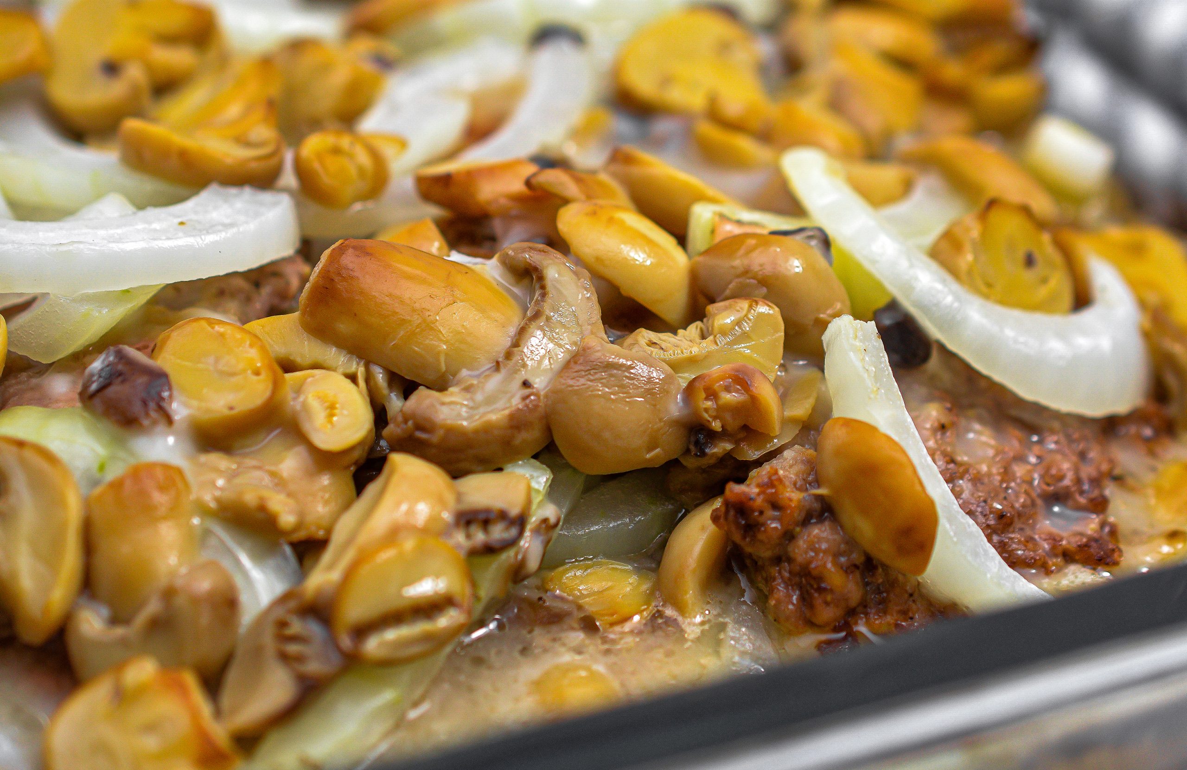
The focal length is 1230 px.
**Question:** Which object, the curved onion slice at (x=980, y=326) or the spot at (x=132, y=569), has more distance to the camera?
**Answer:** The curved onion slice at (x=980, y=326)

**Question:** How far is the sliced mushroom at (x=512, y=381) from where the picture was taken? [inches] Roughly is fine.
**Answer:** Approximately 5 in

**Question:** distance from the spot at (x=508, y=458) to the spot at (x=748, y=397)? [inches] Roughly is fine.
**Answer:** Approximately 1 in

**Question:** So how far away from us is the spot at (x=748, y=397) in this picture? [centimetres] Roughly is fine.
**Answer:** Approximately 14 cm

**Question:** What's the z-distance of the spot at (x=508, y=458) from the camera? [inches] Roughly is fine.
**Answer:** Approximately 5 in

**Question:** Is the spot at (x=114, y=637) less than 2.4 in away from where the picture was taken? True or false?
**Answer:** False

